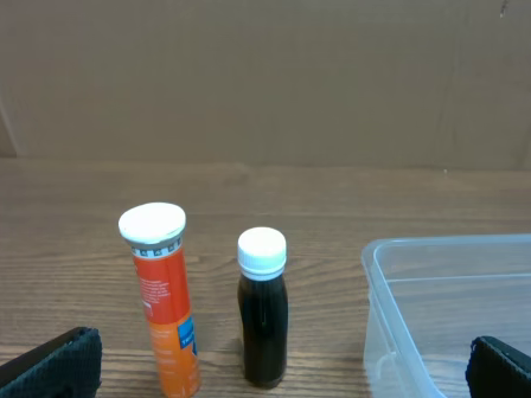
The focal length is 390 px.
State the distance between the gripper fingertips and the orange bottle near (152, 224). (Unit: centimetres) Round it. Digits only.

13

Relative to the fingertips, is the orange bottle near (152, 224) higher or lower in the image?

higher

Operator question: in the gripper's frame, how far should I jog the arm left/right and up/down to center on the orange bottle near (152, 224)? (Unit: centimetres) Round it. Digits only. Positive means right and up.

[-7, -2]

